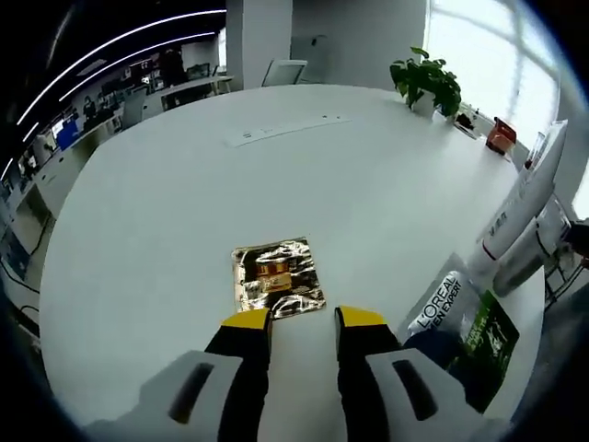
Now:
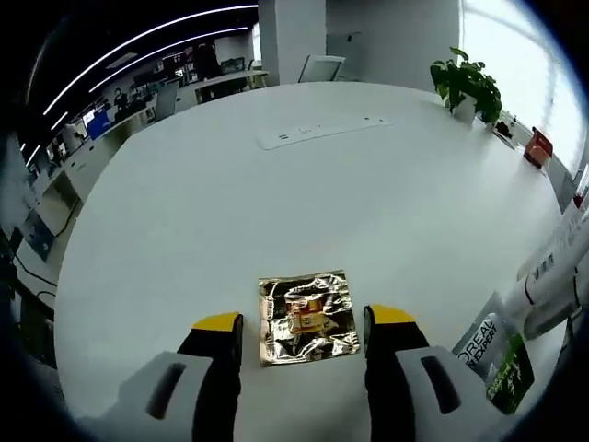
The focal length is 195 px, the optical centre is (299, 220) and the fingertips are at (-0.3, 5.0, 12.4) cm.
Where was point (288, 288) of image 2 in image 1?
[257, 255]
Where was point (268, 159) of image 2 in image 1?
[234, 156]
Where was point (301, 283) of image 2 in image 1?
[268, 249]
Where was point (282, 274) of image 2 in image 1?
[251, 245]
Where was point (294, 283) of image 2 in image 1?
[261, 250]
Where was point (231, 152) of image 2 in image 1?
[200, 152]
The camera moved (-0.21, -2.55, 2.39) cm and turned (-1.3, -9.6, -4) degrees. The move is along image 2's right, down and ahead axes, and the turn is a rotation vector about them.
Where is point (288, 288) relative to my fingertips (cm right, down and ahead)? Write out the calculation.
In image 1: (257, 255)
Lens distortion: small
Without the rotation = (257, 255) rotated by (1.3, 9.6, 4) degrees = (288, 248)
Parallax in y = 248 - 288 = -40 px
Pixels from centre = 248 - 220 = 28 px
Depth = (focal length · move down - pixels from centre · move ahead) / parallax = (195 · (-2.55) - 28 · 2.39) / (-40) = (-497.25 - 66.92) / (-40) = -564.17 / (-40) = 14.1 cm
Right of the camera ≈ -0.8 cm
Down from the camera ≈ 5.1 cm
Offset = (right, down, depth) - fingertips = (-0.8, 5.1, 14.1) - (-0.3, 5.0, 12.4) = (-0.5, 0.1, 1.7) cm
Is that point where the fingertips would close? no
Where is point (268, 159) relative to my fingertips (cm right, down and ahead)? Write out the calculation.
In image 1: (234, 156)
Lens distortion: small
Without the rotation = (234, 156) rotated by (1.3, 9.6, 4) degrees = (273, 150)
Parallax in y = 150 - 159 = -9 px, too small to triangulate
Depth by eye ≈ 25.4 cm
Right of the camera ≈ -4.2 cm
Down from the camera ≈ -8.3 cm
Offset = (right, down, depth) - fingertips = (-4.2, -8.3, 25.4) - (-0.3, 5.0, 12.4) = (-3.9, -13.3, 13.0) cm
Is that point where the fingertips would close? no
